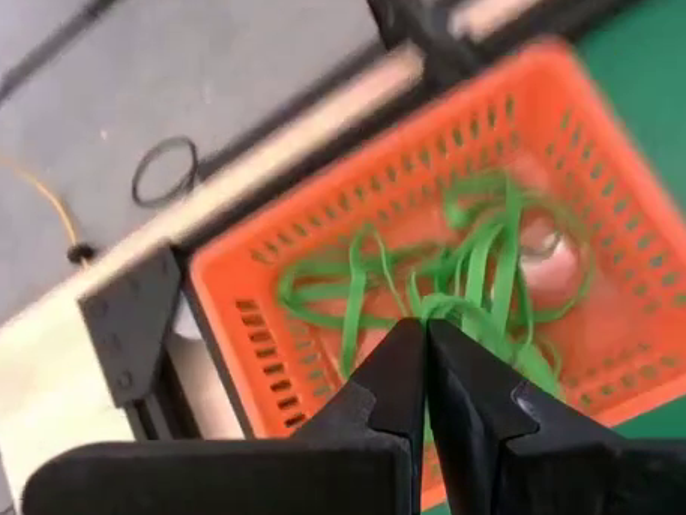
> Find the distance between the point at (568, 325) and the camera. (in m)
Approx. 0.189 metres.
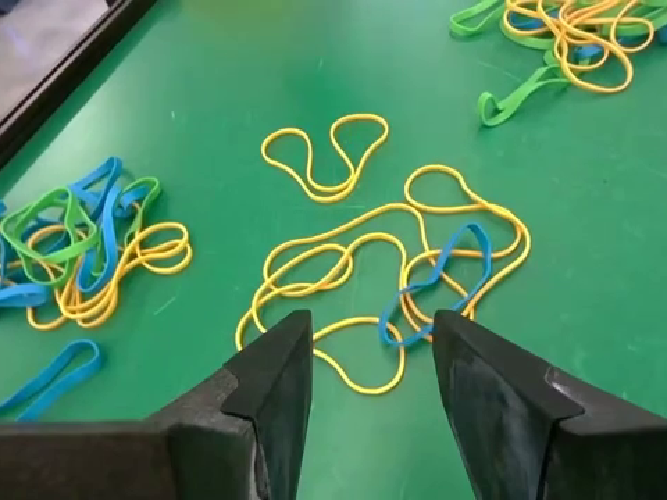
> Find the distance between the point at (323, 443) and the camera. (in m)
Approx. 0.189 metres.
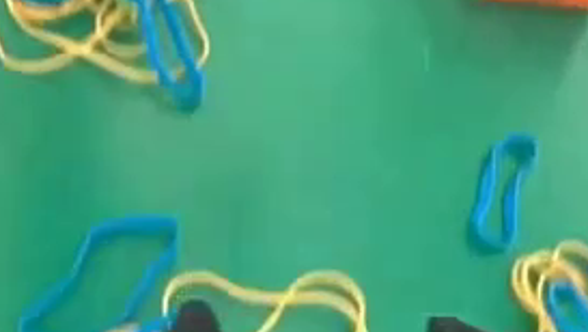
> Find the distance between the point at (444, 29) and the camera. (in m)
Approx. 0.426 metres.
